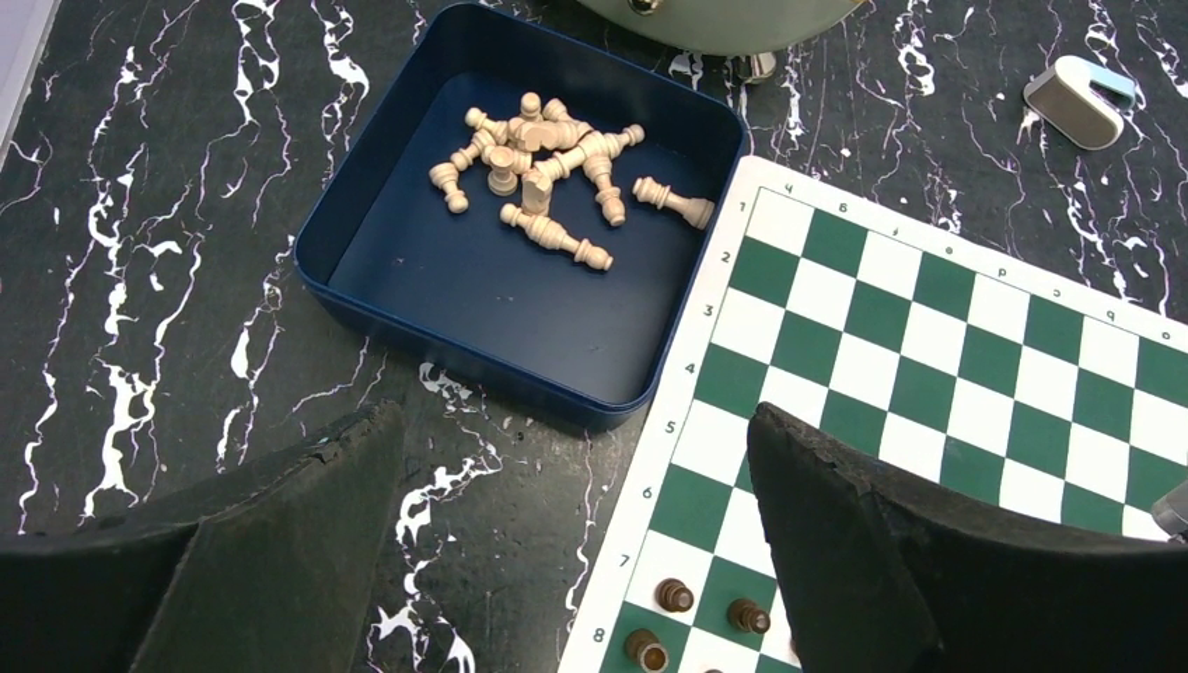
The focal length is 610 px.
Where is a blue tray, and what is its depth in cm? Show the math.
Location: (542, 328)
Edge pixels: (357, 140), (690, 285)
Apparent span = sqrt((690 - 357)^2 + (285 - 140)^2) = 363 px
Real span ≈ 19.5 cm
Distance from the camera = focal length * real span / apparent span = 610 * 19.5 / 363 = 32.8 cm
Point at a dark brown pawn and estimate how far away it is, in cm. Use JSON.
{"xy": [674, 596], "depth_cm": 28.4}
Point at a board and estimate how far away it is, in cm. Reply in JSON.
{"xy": [979, 370], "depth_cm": 36.0}
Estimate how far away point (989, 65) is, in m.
0.433
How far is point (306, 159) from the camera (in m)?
0.355
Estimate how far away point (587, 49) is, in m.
0.334
